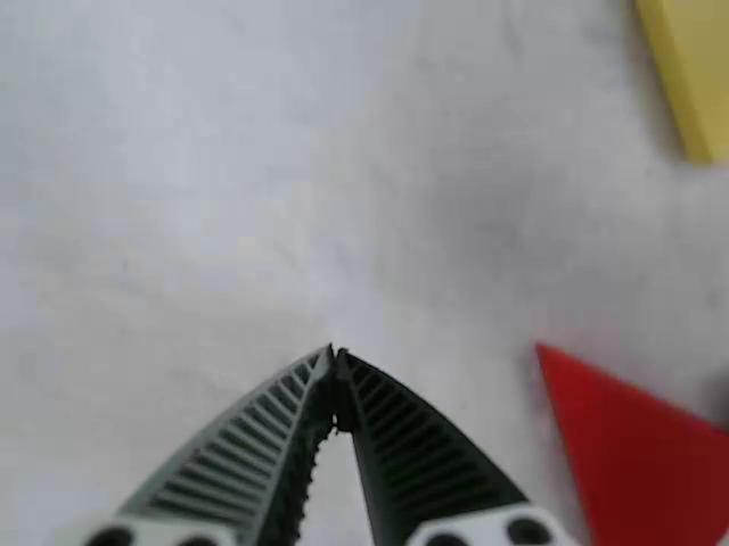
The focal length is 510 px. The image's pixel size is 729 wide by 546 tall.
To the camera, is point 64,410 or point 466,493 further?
point 64,410

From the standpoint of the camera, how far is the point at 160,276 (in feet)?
0.452

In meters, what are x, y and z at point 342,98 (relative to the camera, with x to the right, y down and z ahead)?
(-0.005, -0.043, 0.127)

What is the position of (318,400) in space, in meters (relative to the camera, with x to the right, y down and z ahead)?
(-0.010, 0.027, 0.109)

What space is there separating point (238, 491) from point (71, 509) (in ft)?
0.334

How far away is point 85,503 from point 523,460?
0.415ft

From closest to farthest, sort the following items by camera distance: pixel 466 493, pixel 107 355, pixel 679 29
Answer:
pixel 466 493
pixel 679 29
pixel 107 355

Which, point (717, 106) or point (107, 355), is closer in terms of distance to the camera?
point (717, 106)

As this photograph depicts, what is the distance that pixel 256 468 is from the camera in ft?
0.290

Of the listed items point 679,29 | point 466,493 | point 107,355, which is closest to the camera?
point 466,493

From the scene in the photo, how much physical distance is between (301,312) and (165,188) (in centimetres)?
4.8

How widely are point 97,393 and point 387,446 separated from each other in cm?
9.4

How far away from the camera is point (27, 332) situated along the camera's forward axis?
14.3 centimetres

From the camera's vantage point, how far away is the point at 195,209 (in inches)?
5.29

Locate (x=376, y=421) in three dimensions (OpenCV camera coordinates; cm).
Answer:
(0.2, 2.9, 10.0)

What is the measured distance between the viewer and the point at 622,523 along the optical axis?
134 millimetres

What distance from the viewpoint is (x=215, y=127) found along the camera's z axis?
0.430 feet

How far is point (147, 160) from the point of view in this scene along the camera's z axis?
0.438ft

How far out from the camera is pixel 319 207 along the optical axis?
132 millimetres

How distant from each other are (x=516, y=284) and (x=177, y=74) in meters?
0.101

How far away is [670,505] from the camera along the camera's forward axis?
130mm

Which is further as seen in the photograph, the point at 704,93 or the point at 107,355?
the point at 107,355
